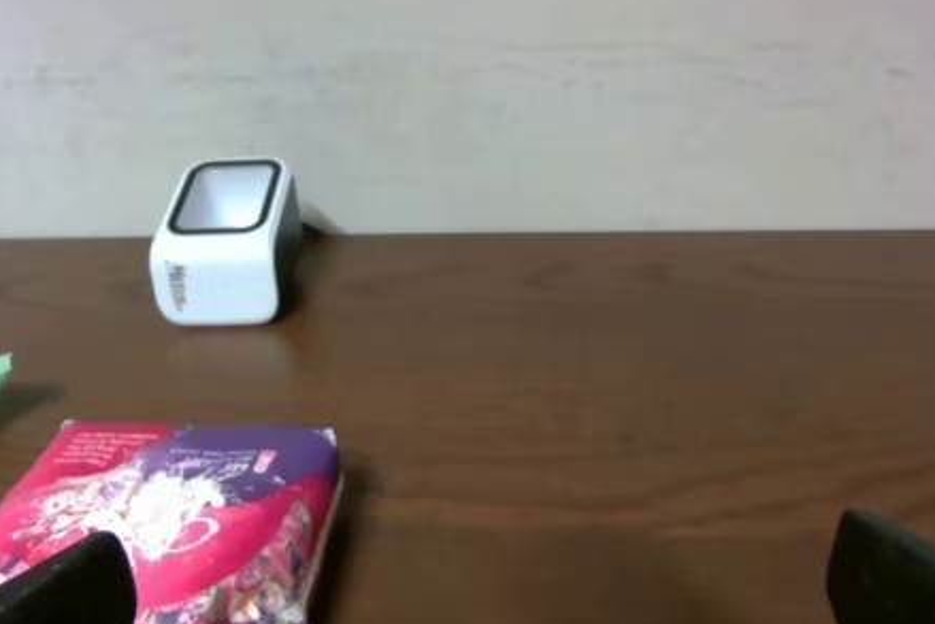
Does the purple liner pack at (209,495) appear on the left or right relative to the tool tip? Use a full sentence. Answer: Compared with the jaws, the purple liner pack at (209,495) is off to the left.
Left or right: where is the white barcode scanner at (228,237) relative to the jaws? Use a full sentence. Answer: For alignment with the white barcode scanner at (228,237), the direction of travel is left.
What's the range from the camera to the white barcode scanner at (228,237) (m)? A rough figure will do. Use a full sentence. Answer: The white barcode scanner at (228,237) appears at a camera distance of 0.47 meters.
